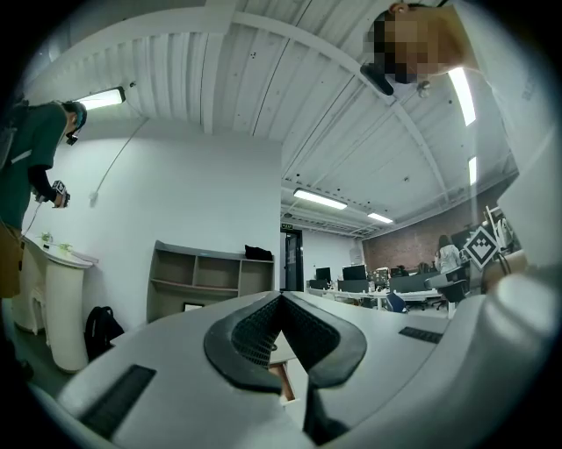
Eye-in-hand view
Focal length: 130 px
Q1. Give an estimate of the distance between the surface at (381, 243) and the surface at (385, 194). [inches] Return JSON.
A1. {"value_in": 110.6}

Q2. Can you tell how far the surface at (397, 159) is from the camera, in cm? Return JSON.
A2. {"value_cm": 172.9}

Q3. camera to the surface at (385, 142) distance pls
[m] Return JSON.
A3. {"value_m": 1.502}

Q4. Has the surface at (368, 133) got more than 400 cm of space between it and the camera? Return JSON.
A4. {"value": false}

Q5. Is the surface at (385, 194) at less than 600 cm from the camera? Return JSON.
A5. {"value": true}

